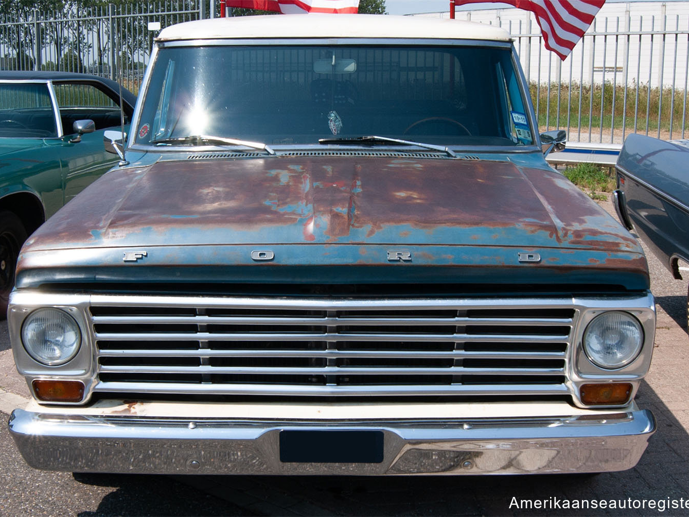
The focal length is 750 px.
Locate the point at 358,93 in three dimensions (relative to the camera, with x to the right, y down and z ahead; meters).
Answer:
(0.07, -0.80, 3.69)

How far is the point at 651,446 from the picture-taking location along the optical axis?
11.7 feet

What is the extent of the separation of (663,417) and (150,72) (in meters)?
3.14

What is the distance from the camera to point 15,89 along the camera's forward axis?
6.49 metres

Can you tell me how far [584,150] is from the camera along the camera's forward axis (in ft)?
35.9

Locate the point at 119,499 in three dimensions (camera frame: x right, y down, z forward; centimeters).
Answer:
(-91, 98, 305)

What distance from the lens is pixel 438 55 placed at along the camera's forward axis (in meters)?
3.77

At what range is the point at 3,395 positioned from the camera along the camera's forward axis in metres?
4.13

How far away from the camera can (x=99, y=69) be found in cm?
1458

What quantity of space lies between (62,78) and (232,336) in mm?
5034

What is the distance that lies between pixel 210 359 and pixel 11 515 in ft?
3.97

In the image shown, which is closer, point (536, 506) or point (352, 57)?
point (536, 506)

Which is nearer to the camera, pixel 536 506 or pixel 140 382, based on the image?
pixel 140 382

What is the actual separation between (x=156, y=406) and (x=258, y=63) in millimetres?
1902

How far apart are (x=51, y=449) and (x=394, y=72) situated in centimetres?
234

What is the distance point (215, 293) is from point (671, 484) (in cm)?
214

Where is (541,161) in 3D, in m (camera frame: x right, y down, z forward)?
(0.92, -0.45, 3.55)

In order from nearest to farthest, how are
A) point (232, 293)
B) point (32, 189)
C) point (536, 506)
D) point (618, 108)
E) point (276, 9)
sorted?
1. point (232, 293)
2. point (536, 506)
3. point (32, 189)
4. point (276, 9)
5. point (618, 108)

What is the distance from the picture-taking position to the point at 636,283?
2.45 meters

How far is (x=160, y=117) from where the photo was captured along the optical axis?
3.71 meters

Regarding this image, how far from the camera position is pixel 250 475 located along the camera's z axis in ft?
8.06

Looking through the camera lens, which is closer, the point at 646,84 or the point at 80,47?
the point at 80,47

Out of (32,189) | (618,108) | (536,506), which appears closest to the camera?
(536,506)
